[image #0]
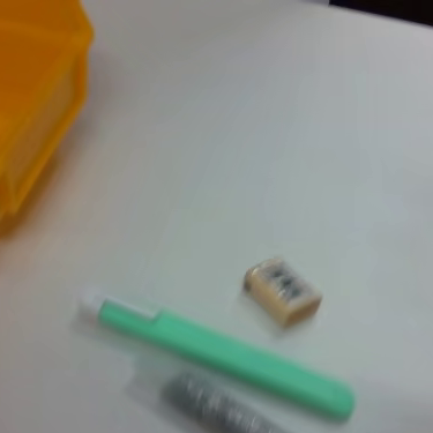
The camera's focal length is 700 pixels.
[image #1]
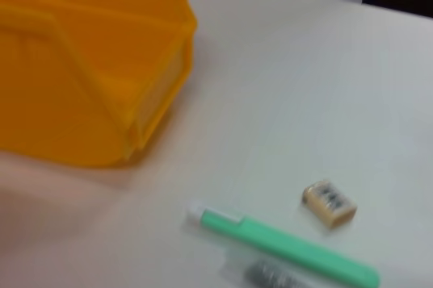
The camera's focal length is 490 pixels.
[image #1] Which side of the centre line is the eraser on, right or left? right
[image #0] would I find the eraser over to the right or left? right
